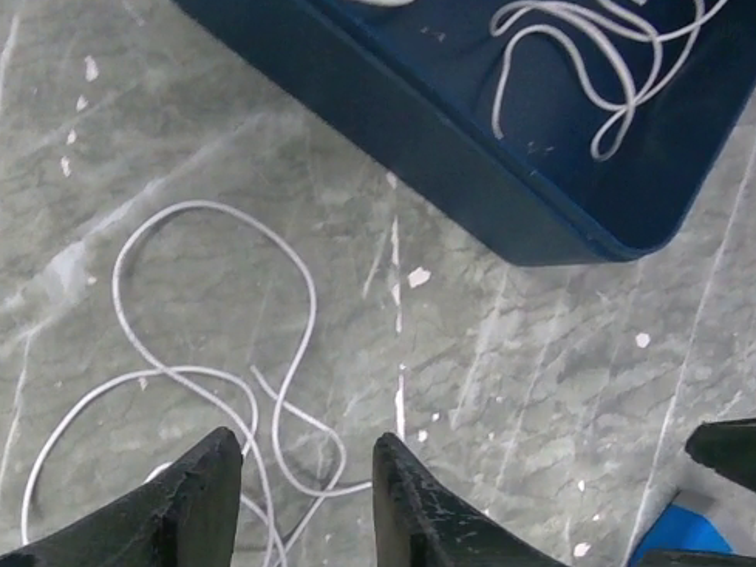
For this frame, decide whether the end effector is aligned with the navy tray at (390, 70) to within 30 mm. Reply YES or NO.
NO
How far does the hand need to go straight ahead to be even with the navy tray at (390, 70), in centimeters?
9.6 cm
